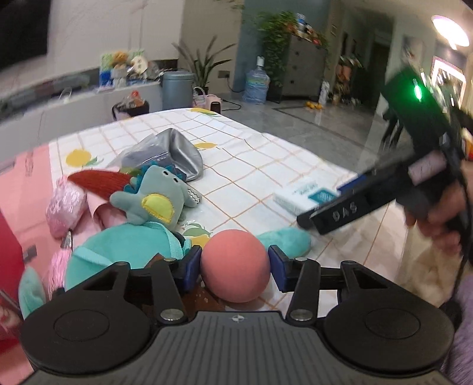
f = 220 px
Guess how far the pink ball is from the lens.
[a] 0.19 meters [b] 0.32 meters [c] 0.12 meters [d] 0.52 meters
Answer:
c
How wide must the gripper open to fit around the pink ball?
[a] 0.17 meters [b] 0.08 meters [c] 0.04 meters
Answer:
c
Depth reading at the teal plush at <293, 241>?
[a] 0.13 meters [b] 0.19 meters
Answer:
b
